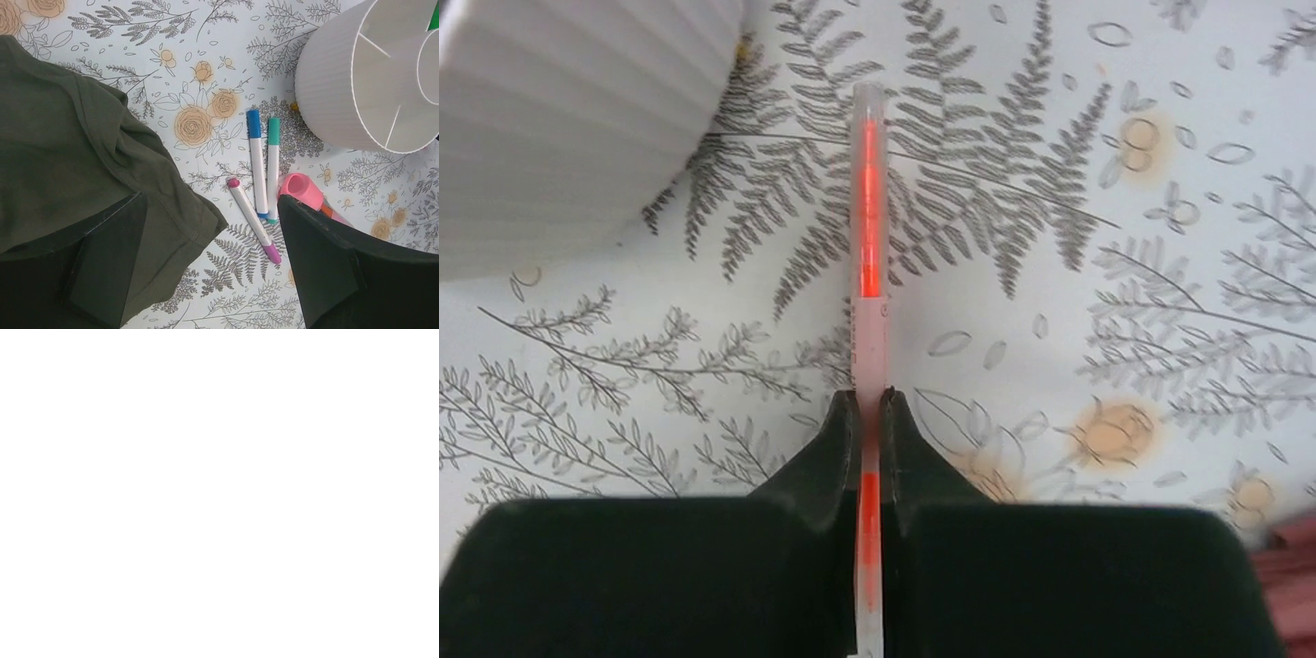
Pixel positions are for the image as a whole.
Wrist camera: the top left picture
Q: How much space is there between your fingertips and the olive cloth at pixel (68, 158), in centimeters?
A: 13.4 cm.
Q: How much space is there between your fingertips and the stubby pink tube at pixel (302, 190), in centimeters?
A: 16.8 cm.
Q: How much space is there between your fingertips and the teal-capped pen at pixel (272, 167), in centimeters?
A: 16.9 cm.
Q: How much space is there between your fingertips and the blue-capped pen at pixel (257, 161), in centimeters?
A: 15.6 cm.
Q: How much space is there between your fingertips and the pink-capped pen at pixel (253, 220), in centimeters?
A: 16.7 cm.
